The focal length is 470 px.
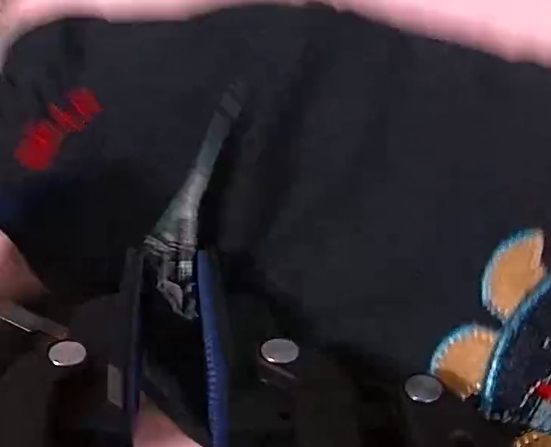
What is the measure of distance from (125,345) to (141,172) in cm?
11.0

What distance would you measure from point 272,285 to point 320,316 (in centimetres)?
2.1

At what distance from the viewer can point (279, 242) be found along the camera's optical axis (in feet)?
0.551

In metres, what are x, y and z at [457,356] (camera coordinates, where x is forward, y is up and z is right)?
(0.128, -0.040, 0.055)

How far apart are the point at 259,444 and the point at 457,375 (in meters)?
0.077

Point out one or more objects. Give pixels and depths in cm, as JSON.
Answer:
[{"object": "pants", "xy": [409, 166], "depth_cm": 16.2}]

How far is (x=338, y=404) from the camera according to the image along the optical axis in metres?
0.073

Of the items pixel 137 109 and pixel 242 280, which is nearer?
pixel 242 280

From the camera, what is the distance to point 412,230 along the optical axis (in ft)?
0.502

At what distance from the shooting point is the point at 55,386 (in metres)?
0.069

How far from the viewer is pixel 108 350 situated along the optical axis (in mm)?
82

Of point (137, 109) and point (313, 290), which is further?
point (137, 109)

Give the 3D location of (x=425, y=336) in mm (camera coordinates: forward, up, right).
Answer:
(137, -35, 47)

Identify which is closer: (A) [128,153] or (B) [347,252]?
(B) [347,252]

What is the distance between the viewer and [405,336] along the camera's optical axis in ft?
0.457

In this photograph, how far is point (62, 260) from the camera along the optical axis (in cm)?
17.6

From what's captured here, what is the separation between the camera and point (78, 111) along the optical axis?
0.201 metres

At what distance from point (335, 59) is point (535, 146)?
90mm
